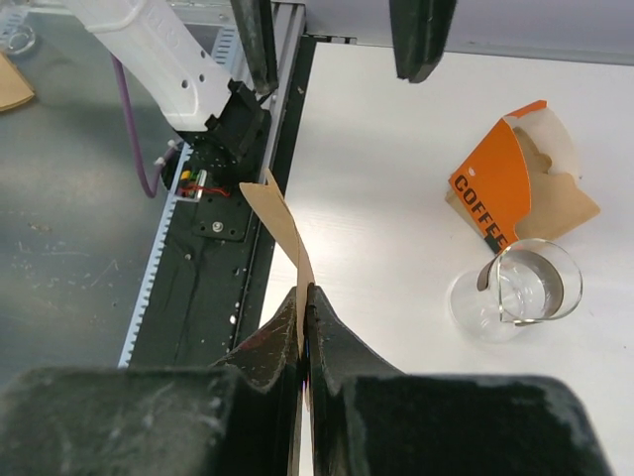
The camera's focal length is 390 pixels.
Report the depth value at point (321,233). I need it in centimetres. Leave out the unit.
49.8
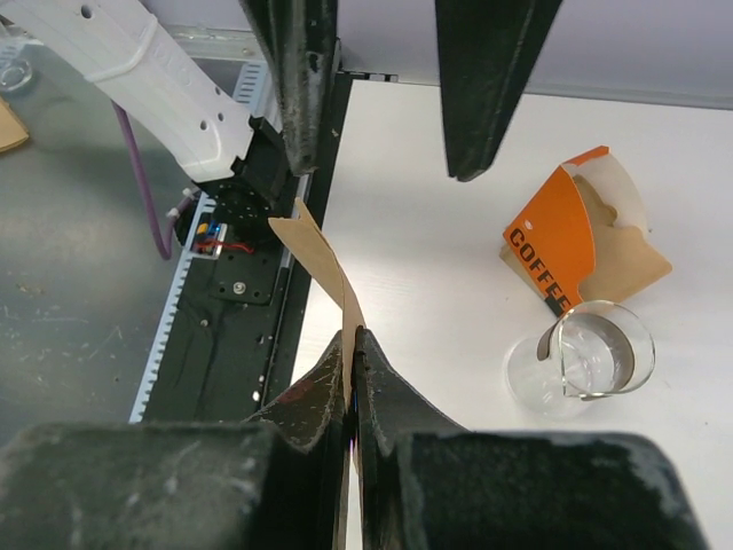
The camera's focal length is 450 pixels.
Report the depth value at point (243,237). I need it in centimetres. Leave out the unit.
50.6
